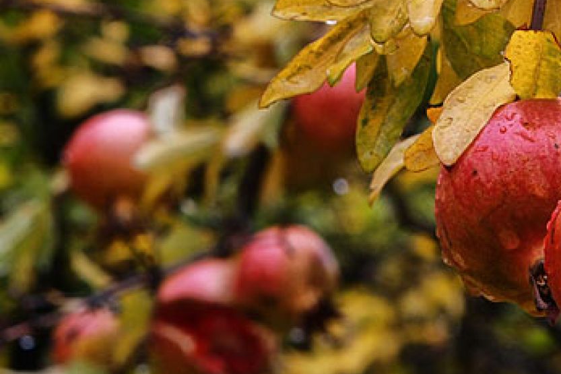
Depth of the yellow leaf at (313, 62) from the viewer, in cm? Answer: 53 centimeters, roughly.
